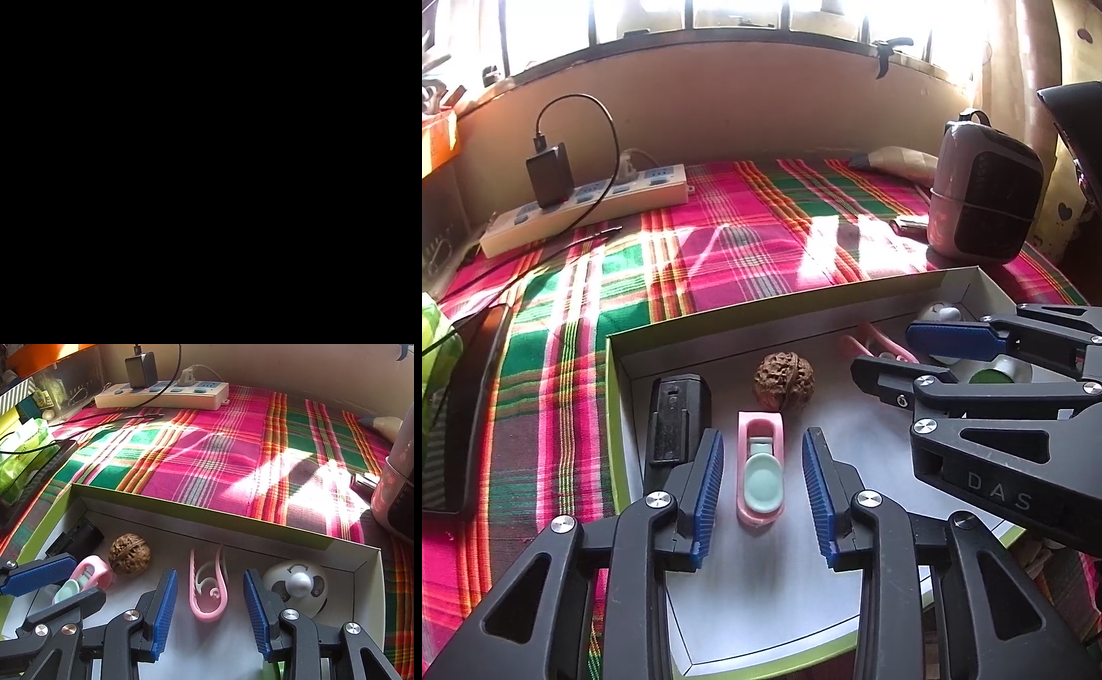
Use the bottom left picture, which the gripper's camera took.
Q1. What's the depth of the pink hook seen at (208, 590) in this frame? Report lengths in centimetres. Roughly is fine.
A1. Roughly 12cm.

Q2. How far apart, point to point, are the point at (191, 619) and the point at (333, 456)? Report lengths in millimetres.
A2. Roughly 238mm.

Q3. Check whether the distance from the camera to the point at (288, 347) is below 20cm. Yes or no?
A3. No.

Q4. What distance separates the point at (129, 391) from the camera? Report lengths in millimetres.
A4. Roughly 328mm.

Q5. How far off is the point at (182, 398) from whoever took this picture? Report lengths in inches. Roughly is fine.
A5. Roughly 11in.

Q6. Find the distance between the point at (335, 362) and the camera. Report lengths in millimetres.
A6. Roughly 279mm.

